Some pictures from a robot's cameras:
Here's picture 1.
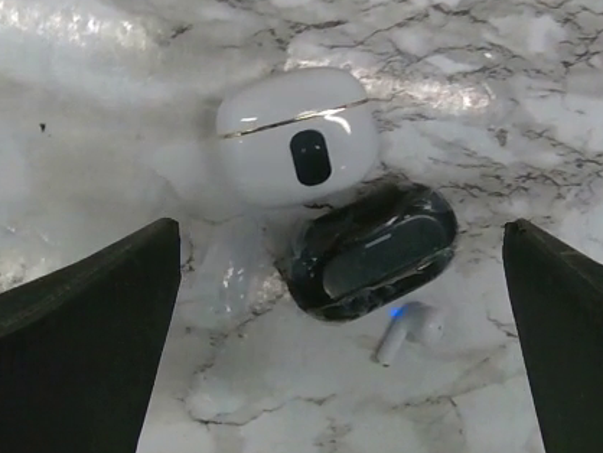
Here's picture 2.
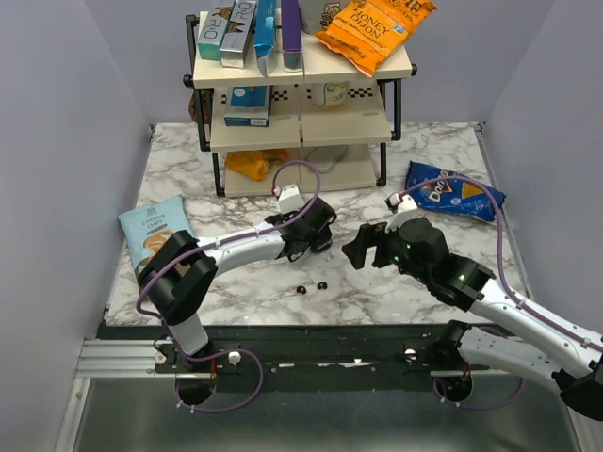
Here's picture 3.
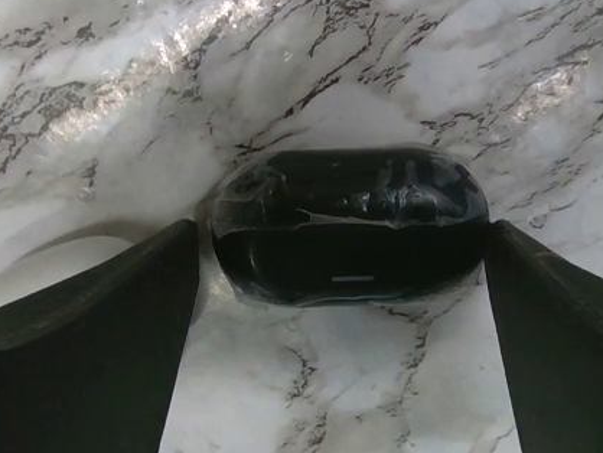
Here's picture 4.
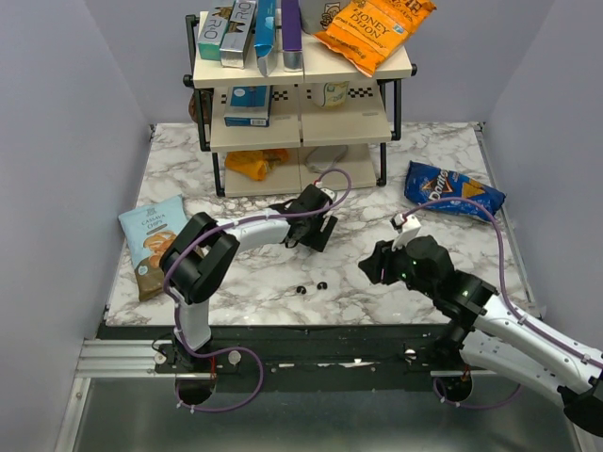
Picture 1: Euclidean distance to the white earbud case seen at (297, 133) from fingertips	1.9 inches
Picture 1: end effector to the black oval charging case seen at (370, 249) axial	0.9 inches
